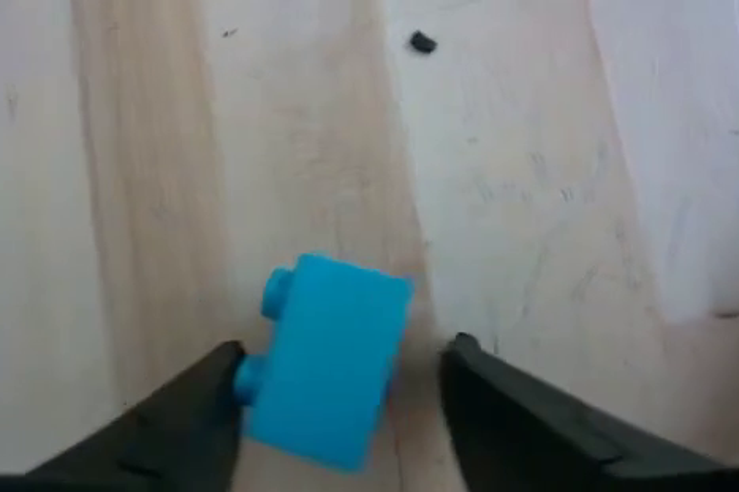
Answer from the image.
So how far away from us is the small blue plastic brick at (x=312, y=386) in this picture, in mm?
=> Around 82 millimeters.
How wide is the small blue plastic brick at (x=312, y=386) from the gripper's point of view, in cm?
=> Around 2.0 centimeters.
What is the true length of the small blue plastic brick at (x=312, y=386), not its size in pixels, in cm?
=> Around 3.1 centimeters.
